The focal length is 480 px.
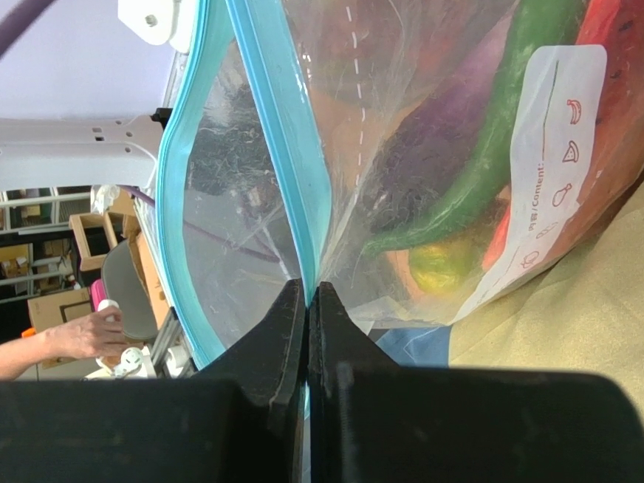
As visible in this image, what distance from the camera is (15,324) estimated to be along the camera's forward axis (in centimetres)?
397.3

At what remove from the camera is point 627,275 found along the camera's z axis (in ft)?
0.637

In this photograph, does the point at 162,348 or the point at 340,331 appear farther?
the point at 162,348

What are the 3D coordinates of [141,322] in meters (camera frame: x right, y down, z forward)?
(-0.558, 0.249, 1.456)

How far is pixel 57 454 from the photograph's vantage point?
31 mm

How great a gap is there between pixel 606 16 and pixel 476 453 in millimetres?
190

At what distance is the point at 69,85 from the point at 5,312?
159.45 inches

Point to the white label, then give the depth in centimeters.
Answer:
(552, 148), 18.0 centimeters

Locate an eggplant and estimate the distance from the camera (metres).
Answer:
[433,142], 0.177 metres

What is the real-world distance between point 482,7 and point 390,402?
0.555ft

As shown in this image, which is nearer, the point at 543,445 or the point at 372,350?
the point at 543,445

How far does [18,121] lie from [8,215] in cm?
400.5

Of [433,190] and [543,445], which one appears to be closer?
[543,445]

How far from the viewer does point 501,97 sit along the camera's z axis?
171mm

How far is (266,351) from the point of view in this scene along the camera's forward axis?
9.0 cm

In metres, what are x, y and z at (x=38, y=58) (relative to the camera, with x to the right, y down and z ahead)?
(-0.419, -0.270, 0.680)

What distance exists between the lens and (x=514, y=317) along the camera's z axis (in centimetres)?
25.1

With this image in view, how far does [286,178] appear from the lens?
0.123 meters

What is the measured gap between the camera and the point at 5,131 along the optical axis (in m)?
0.405

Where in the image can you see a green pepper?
(495, 136)
